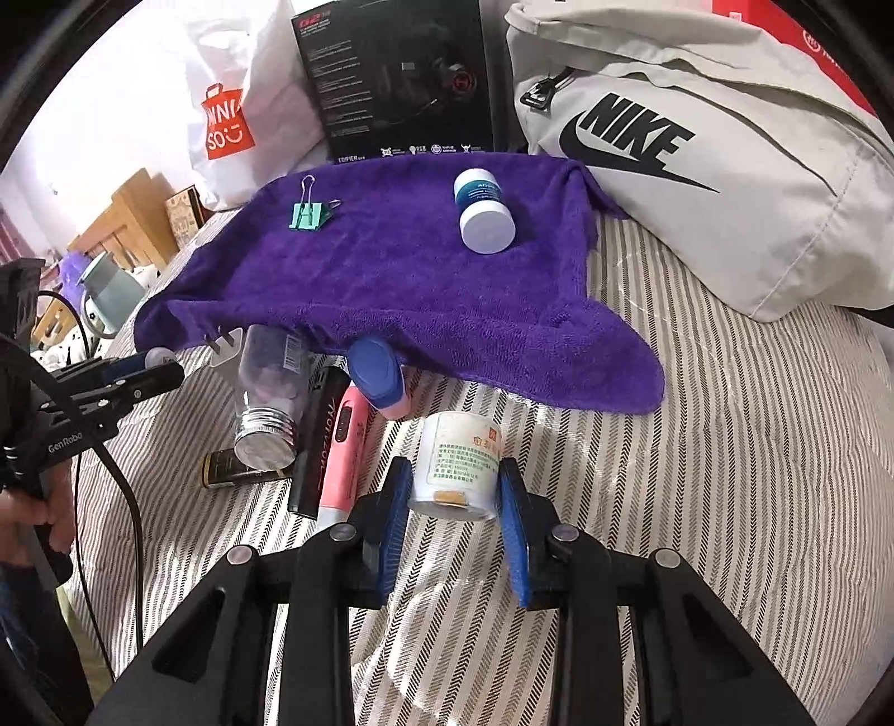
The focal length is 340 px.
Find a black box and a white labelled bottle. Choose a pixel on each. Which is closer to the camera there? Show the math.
Black box: at (319, 442), depth ≈ 15.1 cm
White labelled bottle: at (456, 472), depth ≈ 9.8 cm
Depths: 9.8 < 15.1
Closer: white labelled bottle
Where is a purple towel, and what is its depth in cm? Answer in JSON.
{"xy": [391, 291], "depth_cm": 21.6}
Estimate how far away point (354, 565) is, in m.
0.067
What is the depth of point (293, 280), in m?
0.243
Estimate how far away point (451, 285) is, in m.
0.211
